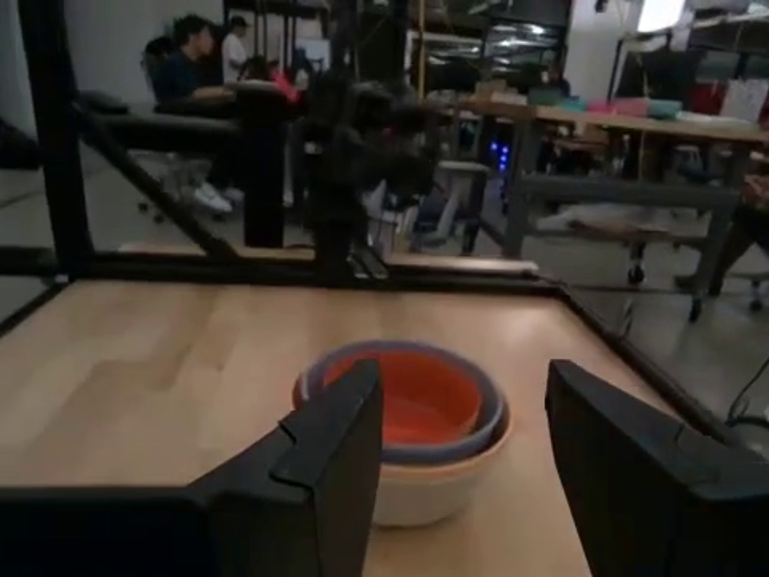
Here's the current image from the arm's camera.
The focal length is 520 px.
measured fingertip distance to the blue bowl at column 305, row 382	29.1 centimeters
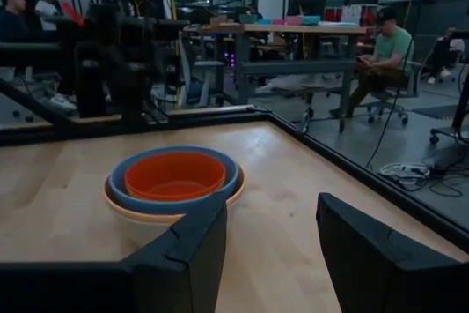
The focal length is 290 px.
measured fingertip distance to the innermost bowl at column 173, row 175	30.4 centimeters
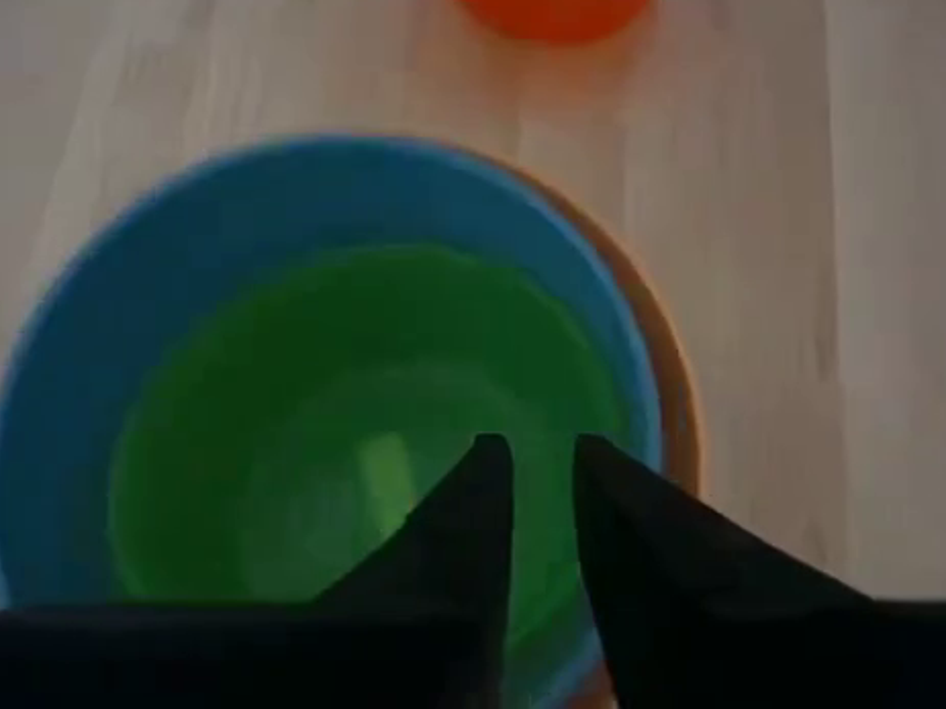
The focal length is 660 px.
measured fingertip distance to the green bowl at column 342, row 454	12.1 centimeters
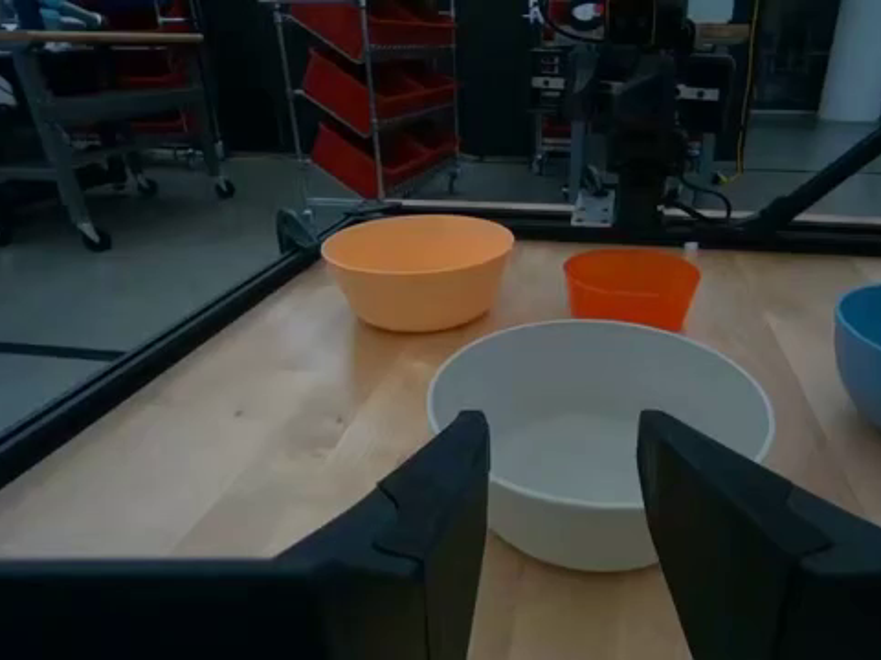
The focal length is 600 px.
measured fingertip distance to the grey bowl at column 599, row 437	26.1 centimeters
